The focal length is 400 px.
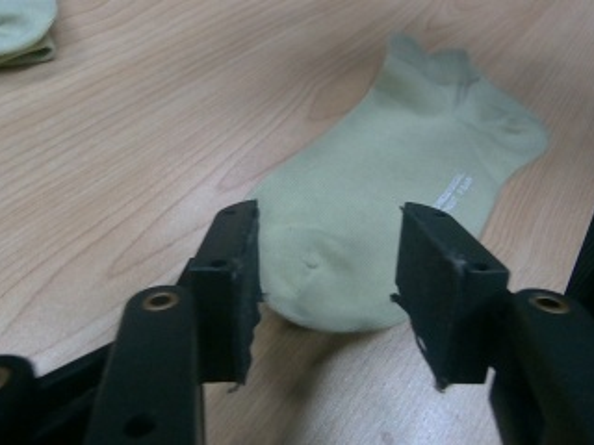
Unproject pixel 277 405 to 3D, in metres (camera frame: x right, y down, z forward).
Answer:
(-0.006, 0.052, 0.114)

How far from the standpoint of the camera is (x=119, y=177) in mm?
149

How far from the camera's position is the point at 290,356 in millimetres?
123

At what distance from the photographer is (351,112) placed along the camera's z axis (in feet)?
0.637

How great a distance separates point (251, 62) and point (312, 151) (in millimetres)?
66

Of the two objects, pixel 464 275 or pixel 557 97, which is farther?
pixel 557 97

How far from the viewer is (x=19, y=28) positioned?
0.548 ft

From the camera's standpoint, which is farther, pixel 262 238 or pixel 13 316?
pixel 262 238

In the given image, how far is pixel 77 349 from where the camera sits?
0.371 feet

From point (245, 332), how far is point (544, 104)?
0.756ft

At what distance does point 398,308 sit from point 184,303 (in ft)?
0.290

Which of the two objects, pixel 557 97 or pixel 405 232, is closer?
pixel 405 232

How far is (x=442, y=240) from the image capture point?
8.4 centimetres

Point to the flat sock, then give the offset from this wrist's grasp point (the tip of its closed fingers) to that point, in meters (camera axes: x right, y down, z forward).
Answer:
[383,223], offset (0.025, -0.007, 0.044)

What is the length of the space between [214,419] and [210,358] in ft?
0.144

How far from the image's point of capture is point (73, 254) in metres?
0.129

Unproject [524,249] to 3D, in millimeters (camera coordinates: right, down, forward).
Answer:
(93, 11, 164)

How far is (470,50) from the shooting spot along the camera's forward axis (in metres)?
0.249
